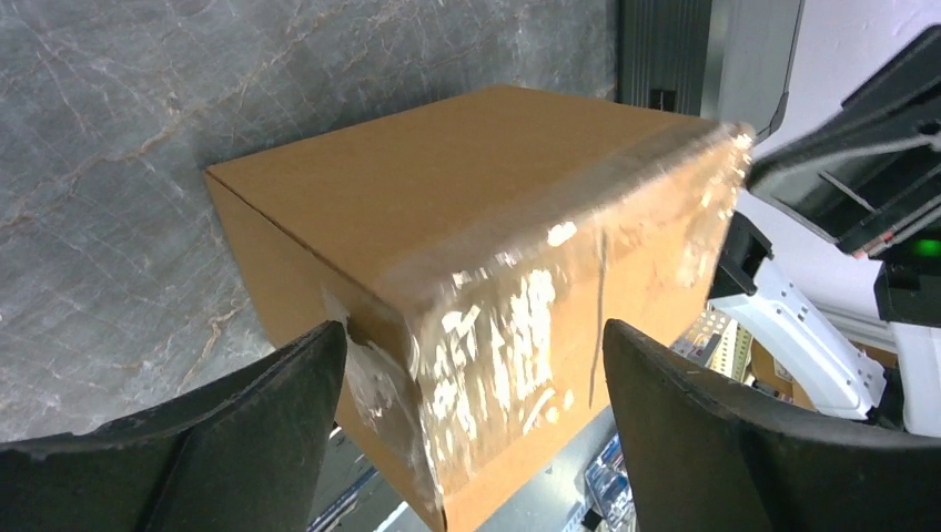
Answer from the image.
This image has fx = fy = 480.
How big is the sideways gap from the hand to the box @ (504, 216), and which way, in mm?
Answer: 11 millimetres to the right
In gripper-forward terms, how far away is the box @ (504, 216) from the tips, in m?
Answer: approximately 0.032 metres
